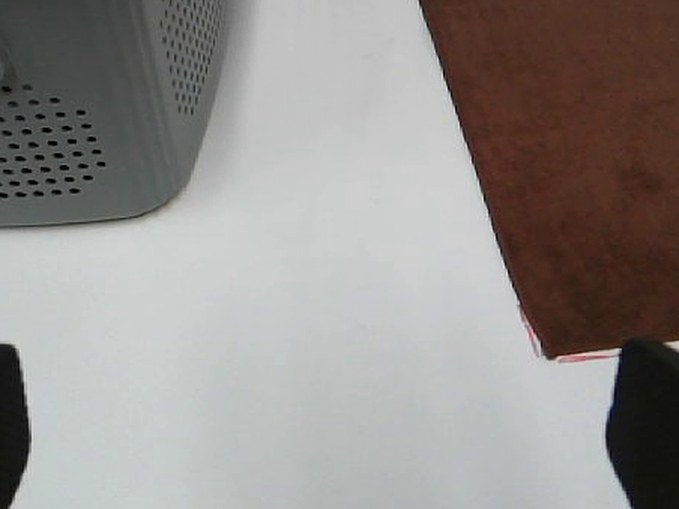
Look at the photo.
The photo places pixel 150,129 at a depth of 41.0 cm.
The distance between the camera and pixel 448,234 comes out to 45.4 cm.
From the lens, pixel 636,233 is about 45.3 cm away.
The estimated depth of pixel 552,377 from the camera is 39.9 cm.
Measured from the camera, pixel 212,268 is 44.1 cm away.
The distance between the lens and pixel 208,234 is 45.6 cm.
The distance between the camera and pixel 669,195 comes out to 47.0 cm.
